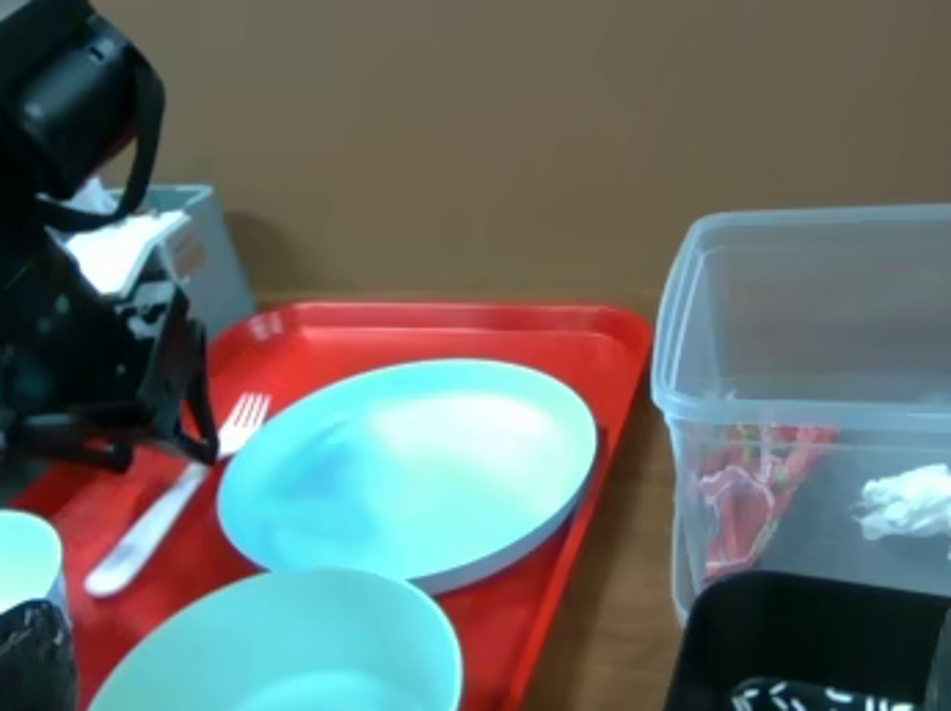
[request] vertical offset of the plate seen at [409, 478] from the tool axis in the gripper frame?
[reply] 18.9 cm down
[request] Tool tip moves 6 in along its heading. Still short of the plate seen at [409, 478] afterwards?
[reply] yep
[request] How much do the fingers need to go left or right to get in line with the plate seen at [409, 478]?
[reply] 4.9 cm to the left
